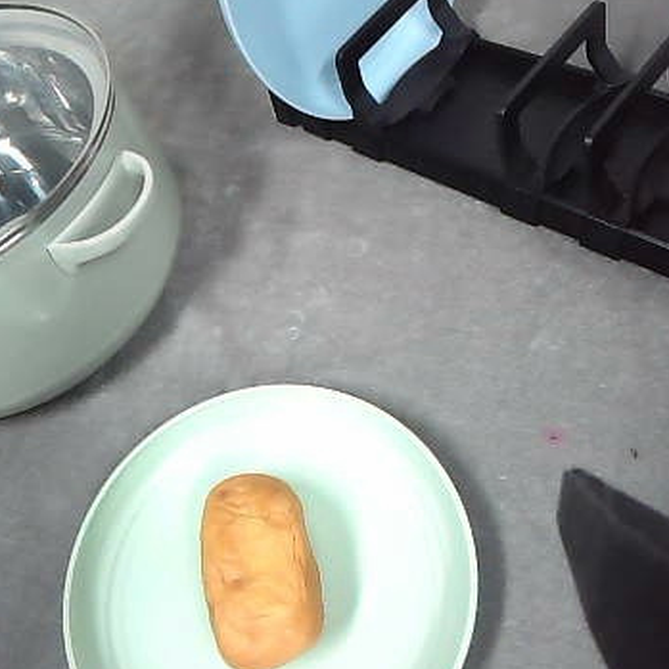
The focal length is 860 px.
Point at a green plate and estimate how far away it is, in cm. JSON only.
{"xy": [392, 543], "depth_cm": 42.2}
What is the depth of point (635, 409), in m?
0.438
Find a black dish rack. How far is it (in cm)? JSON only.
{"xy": [604, 160], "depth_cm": 47.3}
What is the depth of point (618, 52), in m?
0.587
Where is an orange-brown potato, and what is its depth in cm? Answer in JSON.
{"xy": [259, 568], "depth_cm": 38.3}
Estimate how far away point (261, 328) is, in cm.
52.8
